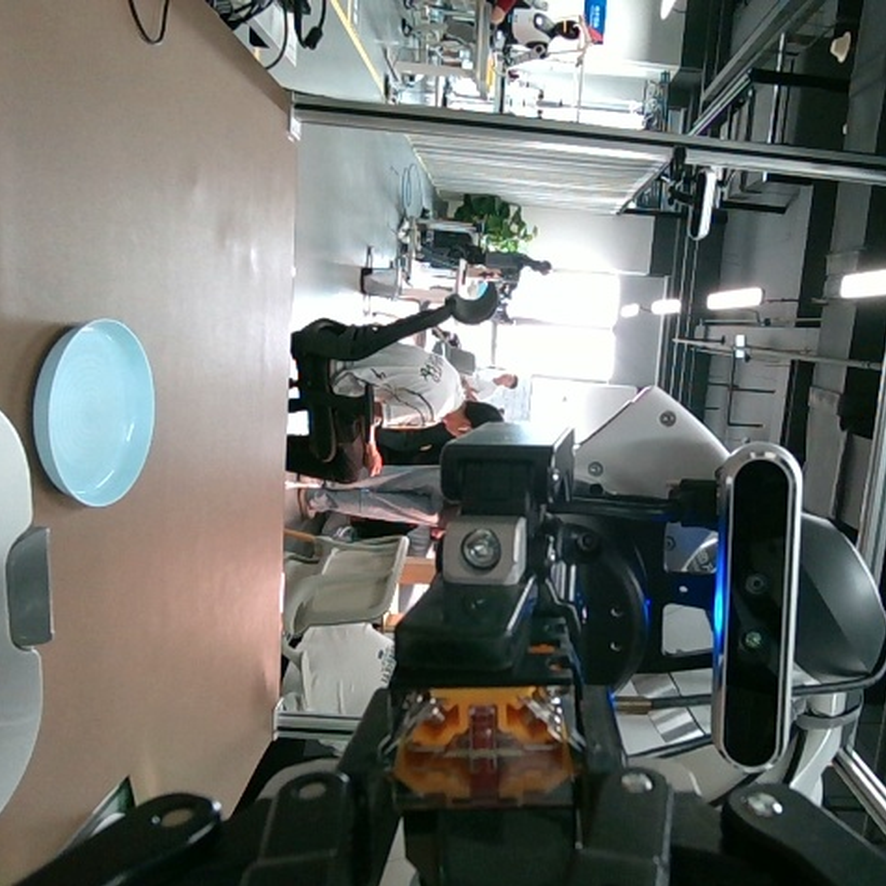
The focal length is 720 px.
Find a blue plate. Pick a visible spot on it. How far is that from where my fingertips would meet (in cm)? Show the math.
Where the fingertips would meet: pixel (492, 727), depth ≈ 16.4 cm
Blue plate: pixel (95, 410), depth ≈ 70.3 cm
Ahead = object depth − fingertip depth = 70.3 − 16.4 = 53.9 cm
Right of the fingertips ≈ -42.4 cm
Down from the fingertips ≈ -10.6 cm
Straight-line distance = √(ahead² + right² + down²) = √(53.9² + (-42.4)² + (-10.6)²) = 69.4 cm
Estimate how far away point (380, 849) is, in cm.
12.8
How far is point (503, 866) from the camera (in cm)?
13.8
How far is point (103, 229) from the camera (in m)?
0.72
